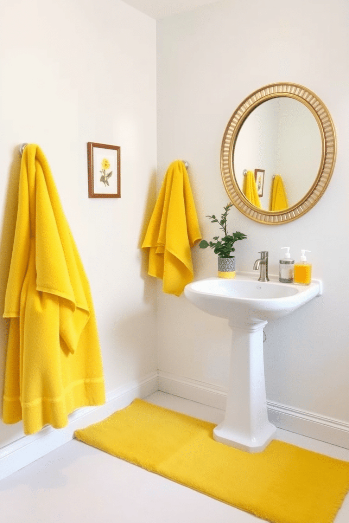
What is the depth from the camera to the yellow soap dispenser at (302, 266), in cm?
220.1
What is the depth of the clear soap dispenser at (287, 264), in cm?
225.8
